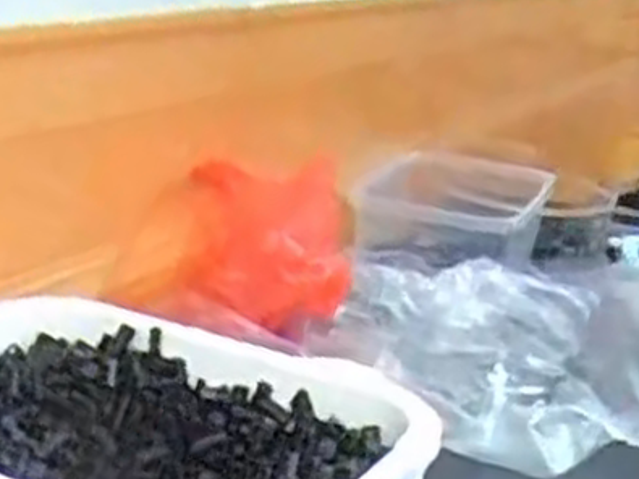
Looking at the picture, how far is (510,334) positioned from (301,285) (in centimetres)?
17.2

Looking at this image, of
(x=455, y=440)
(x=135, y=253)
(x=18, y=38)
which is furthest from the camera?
(x=135, y=253)

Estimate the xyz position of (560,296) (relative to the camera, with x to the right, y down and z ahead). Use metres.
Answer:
(0.185, 0.044, 0.894)

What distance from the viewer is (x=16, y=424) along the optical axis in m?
0.560

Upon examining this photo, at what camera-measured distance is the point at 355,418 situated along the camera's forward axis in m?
0.557

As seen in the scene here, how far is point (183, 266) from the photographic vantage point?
2.746 ft

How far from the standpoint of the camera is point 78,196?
759 millimetres

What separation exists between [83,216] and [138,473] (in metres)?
0.261

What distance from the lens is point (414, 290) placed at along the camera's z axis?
92.4 cm

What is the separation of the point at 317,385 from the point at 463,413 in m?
0.235

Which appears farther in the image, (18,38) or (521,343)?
(521,343)

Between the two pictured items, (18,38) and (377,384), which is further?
(18,38)

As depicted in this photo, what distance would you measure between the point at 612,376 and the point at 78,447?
0.458 meters

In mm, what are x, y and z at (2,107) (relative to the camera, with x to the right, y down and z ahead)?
(-183, -76, 679)

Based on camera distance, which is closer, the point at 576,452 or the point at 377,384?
the point at 377,384

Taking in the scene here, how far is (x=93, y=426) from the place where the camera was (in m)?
0.569

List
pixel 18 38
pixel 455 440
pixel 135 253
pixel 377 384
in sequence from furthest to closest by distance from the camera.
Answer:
pixel 135 253 → pixel 455 440 → pixel 18 38 → pixel 377 384

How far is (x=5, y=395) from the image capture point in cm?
57.1

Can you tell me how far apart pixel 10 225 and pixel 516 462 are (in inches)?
13.86

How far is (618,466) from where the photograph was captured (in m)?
0.826

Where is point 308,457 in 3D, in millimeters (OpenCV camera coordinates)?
(-5, 101, 536)

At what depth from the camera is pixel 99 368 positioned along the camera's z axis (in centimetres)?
58.8

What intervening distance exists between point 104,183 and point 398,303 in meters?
0.263
